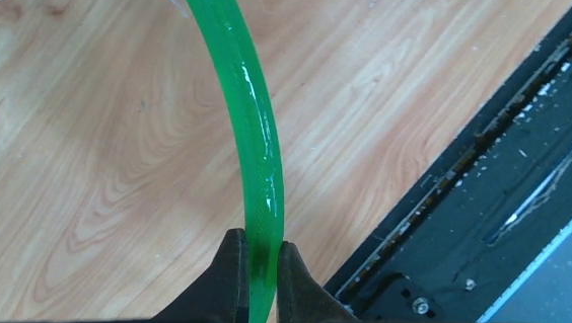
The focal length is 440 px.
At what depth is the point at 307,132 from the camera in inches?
11.97

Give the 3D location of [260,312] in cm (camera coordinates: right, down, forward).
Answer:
(-0.8, 4.8, 13.6)

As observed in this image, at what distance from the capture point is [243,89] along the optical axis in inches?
4.88

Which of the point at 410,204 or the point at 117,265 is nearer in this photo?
the point at 117,265

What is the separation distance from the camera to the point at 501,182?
0.361 m

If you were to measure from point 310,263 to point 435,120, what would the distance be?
141 millimetres

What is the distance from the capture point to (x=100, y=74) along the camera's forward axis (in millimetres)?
259

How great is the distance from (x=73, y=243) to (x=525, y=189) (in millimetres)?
351

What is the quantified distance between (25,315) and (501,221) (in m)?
0.370

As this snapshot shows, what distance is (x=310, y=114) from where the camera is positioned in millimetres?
301

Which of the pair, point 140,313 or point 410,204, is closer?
point 140,313

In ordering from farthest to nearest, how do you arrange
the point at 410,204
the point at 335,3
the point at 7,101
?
the point at 410,204 → the point at 335,3 → the point at 7,101

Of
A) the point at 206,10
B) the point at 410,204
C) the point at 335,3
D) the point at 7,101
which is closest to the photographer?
the point at 206,10

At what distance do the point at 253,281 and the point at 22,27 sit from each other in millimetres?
207

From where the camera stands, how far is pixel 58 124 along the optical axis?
0.258 meters

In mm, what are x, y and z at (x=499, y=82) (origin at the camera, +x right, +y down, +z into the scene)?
(159, -59, 336)

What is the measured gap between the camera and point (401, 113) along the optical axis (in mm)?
320

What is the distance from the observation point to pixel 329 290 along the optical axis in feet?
1.138

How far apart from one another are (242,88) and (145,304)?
9.17 inches

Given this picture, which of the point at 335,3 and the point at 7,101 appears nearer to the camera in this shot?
the point at 7,101

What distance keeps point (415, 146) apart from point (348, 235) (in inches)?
3.28

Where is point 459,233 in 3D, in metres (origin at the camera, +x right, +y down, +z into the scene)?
(0.143, 0.060, 0.361)

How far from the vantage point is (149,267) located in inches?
11.66
